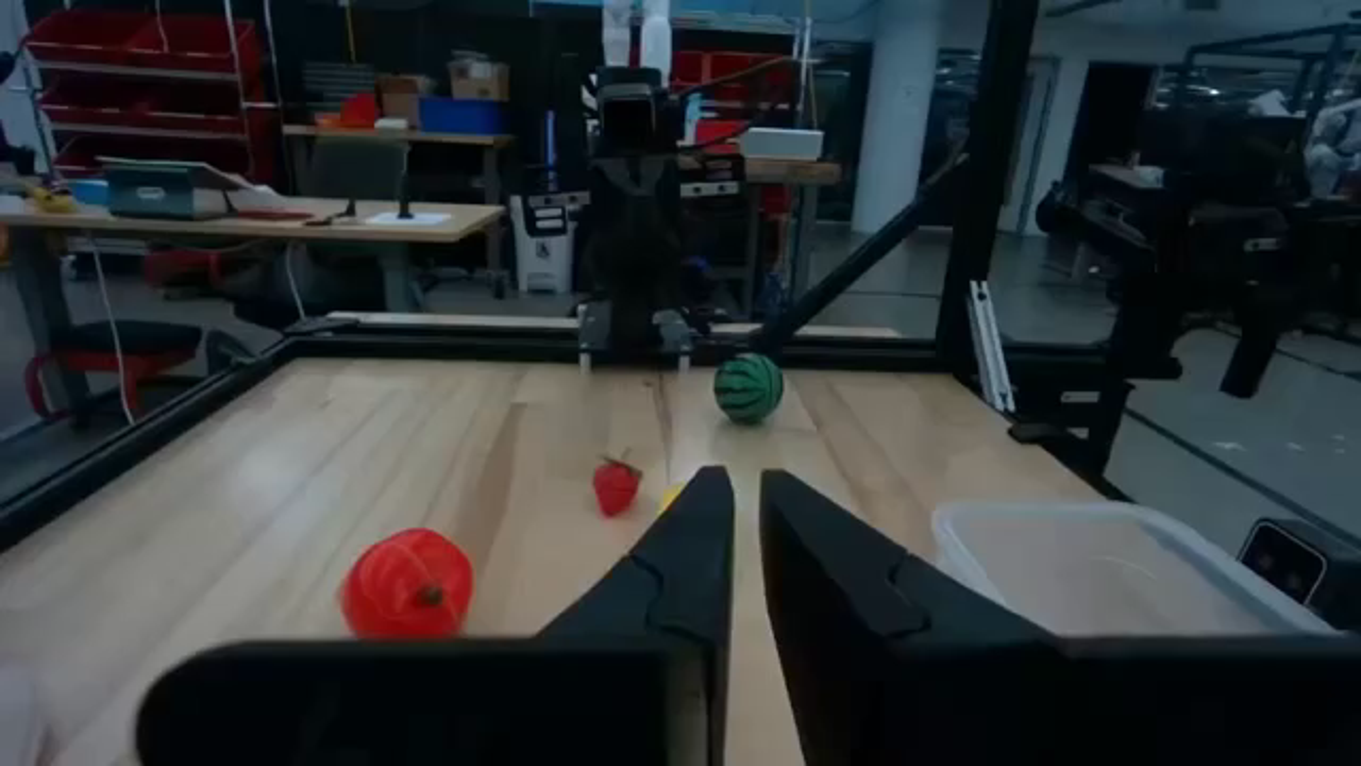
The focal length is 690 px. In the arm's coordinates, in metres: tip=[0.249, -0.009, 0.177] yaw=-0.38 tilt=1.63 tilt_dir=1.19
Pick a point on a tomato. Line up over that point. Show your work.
Tomato: at (409, 584)
Going straight down, the gripper lands: below the image
Gap right in the image: about -0.129 m
Gap up in the image: about 0.180 m
Image right, in the arm's axes = (cos(yaw), sin(yaw)) = (cos(-0.38), sin(-0.38)) = (0.929, -0.371)
Image up, in the arm's axes = (-sin(yaw), cos(yaw)) = (0.371, 0.929)
Move = gap right * image right + gap up * image up = -0.129 * (0.929, -0.371) + 0.180 * (0.371, 0.929) = (-0.053, 0.215) m
Target = tip + move = (0.249, -0.009) + (-0.053, 0.215) = (0.196, 0.206) m
Distance to move = sqrt((-0.053)^2 + 0.215^2) = 0.221 m
Already lined up (within 0.02 m)? 0.221 >= 0.02, so no
